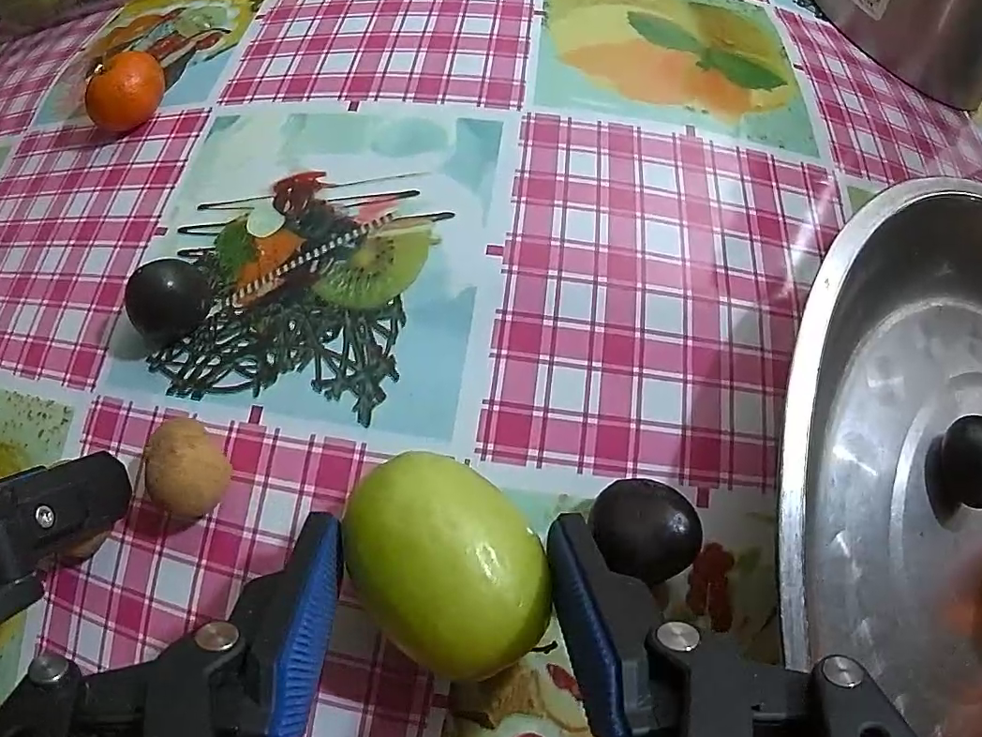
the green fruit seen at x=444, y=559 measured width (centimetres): 3.7
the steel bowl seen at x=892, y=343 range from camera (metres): 0.144
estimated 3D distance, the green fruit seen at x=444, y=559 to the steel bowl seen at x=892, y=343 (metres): 0.158
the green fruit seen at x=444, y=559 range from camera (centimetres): 10.5
